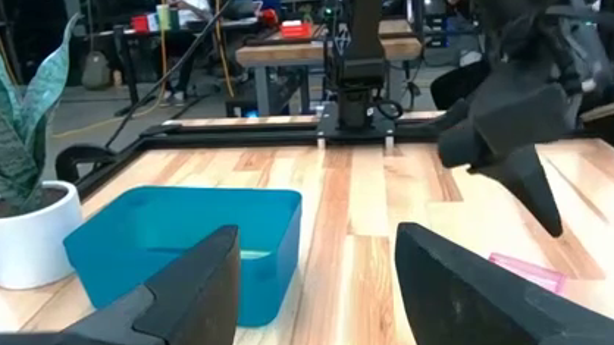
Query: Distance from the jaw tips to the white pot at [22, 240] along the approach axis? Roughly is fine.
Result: It's 29 centimetres.
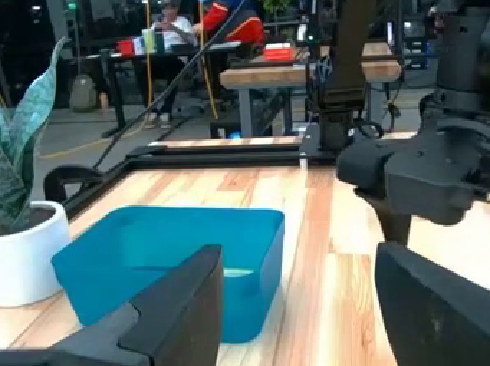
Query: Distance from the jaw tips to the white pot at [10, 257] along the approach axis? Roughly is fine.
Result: It's 29 centimetres.
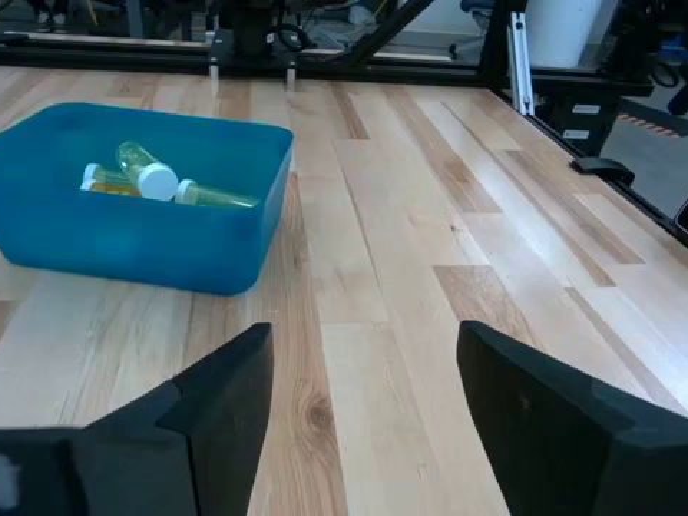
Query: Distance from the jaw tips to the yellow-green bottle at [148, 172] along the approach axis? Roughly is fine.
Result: It's 21 centimetres.
